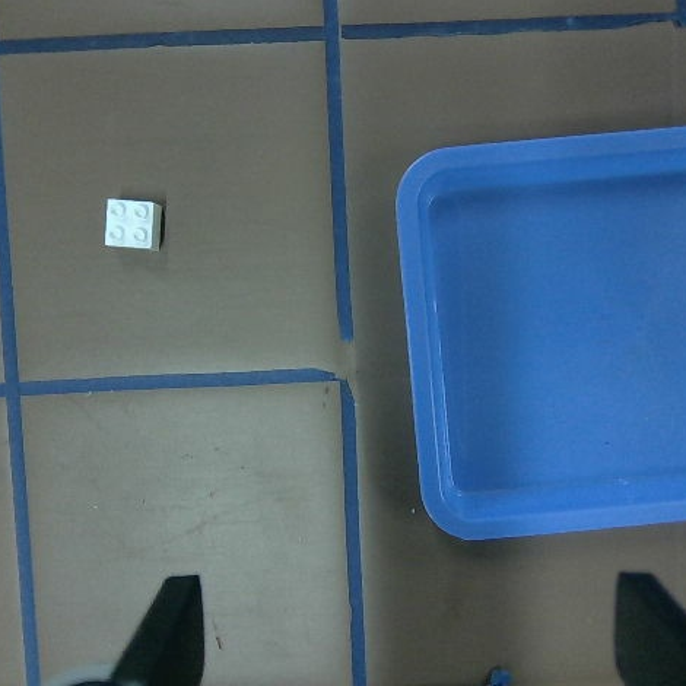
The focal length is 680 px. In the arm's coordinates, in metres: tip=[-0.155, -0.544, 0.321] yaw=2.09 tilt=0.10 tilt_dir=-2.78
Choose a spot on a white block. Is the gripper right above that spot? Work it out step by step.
White block: pixel (133, 219)
Spot straight below the gripper: (374, 411)
Gap right in the image ≈ -0.163 m
Gap up in the image ≈ 0.138 m
Image right, in the arm's axes = (cos(yaw), sin(yaw)) = (cos(2.09), sin(2.09)) = (-0.496, 0.868)
Image up, in the arm's axes = (-sin(yaw), cos(yaw)) = (-0.868, -0.496)
Move = gap right × image right + gap up × image up = -0.163 × (-0.496, 0.868) + 0.138 × (-0.868, -0.496) = (-0.039, -0.210) m
Target = tip + move = (-0.155, -0.544) + (-0.039, -0.210) = (-0.194, -0.754) m
Distance to move = √((-0.039)² + (-0.210)²) = 0.214 m
Lined up (within 0.02 m)? 0.214 ≥ 0.02, so no
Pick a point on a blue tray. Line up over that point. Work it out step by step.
Blue tray: pixel (613, 291)
Spot straight below the gripper: (374, 411)
Gap right in the image ≈ 0.173 m
Gap up in the image ≈ 0.082 m
Image right, in the arm's axes = (cos(yaw), sin(yaw)) = (cos(2.09), sin(2.09)) = (-0.496, 0.868)
Image up, in the arm's axes = (-sin(yaw), cos(yaw)) = (-0.868, -0.496)
Move = gap right × image right + gap up × image up = 0.173 × (-0.496, 0.868) + 0.082 × (-0.868, -0.496) = (-0.157, 0.109) m
Target = tip + move = (-0.155, -0.544) + (-0.157, 0.109) = (-0.312, -0.435) m
Distance to move = √((-0.157)² + 0.109²) = 0.191 m
Lined up to begin with (within 0.02 m)? 0.191 ≥ 0.02, so no
